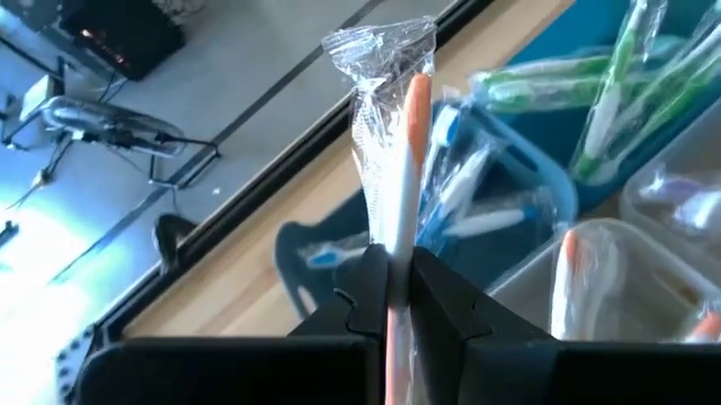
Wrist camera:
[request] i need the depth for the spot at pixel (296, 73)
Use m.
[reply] 1.820 m
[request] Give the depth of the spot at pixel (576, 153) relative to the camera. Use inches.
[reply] 10.4 in
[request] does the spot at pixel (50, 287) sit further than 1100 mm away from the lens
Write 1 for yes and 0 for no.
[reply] 1
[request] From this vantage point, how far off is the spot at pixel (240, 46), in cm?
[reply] 210.5 cm
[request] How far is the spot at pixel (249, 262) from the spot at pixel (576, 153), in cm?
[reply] 32.9 cm
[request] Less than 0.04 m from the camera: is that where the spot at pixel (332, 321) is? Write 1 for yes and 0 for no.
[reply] 0
